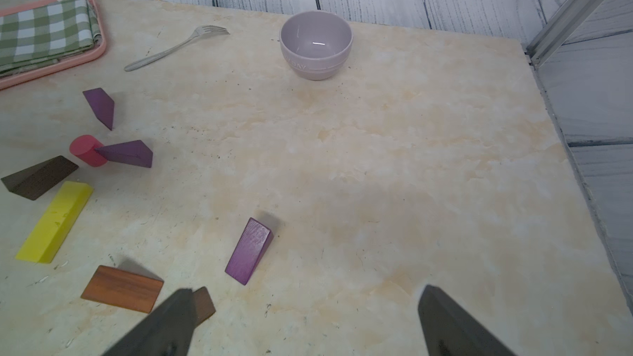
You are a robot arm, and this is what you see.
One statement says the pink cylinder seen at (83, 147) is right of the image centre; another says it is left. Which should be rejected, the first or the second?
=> the first
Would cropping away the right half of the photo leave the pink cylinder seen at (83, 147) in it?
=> yes
